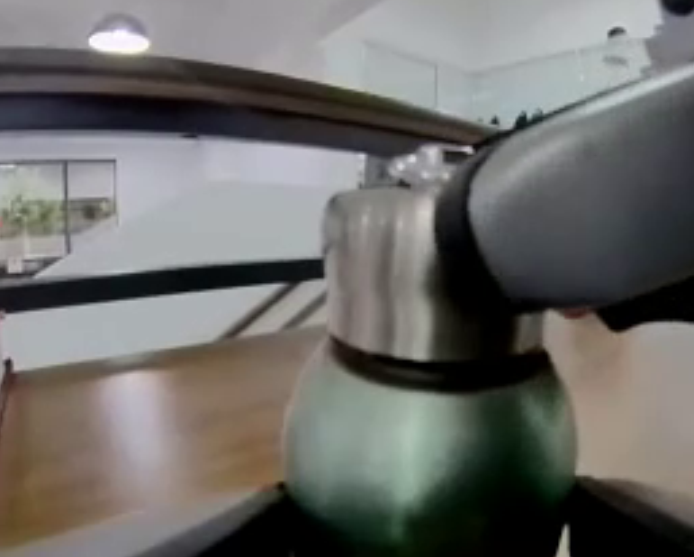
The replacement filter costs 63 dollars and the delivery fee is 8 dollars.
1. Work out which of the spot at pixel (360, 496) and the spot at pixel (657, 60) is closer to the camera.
The spot at pixel (360, 496).
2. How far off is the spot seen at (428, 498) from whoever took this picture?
73 mm.
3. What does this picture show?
A close-up of a rounded green and silver metallic container with a dark handle, in a bright room with a wooden surface, dark rails and a window behind it.
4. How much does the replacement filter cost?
The replacement filter costs 63 dollars.
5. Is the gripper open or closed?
Open, around the green object
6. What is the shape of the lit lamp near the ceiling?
Dome-shaped
